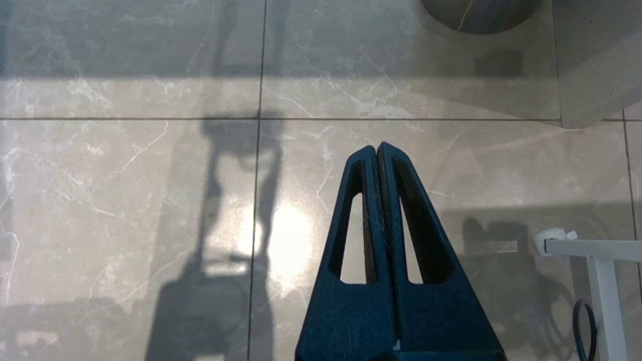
Order the point at (88, 74) and the point at (526, 197) by distance to the camera: which is closest? -> point at (526, 197)
Order the point at (6, 305) and the point at (574, 356) by distance to the camera: which is closest? -> point at (574, 356)
Quick one: depth of the point at (147, 196)? (Unit: inches) -> 26.2
Depth estimate for the point at (245, 345), please. (Unit: inches) -> 24.3
The point at (206, 146) — depth? (Unit: inches) -> 26.4
Based on this photo, what's the distance between the point at (6, 305) and the point at (206, 146)? (Unit: inches) -> 15.8
How far does the point at (147, 196) sit from the point at (88, 74)? (Unit: inches) -> 9.6
